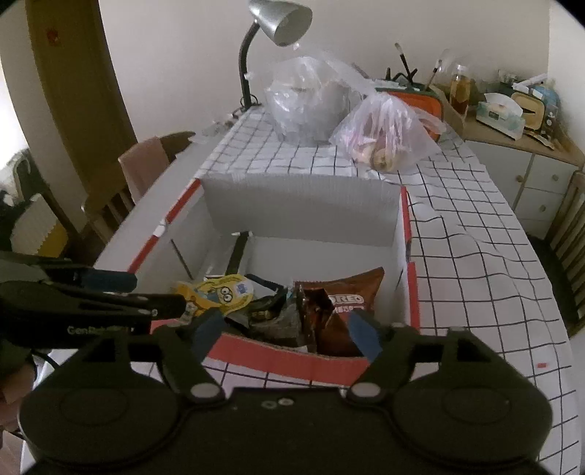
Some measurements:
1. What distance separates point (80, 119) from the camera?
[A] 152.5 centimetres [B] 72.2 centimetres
A
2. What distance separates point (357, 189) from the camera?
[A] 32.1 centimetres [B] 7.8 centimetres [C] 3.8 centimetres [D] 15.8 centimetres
A
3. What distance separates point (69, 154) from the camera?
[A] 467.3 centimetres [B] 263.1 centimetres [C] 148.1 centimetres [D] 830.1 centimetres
C
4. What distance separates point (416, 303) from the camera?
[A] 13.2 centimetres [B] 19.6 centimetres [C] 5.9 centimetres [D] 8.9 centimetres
B
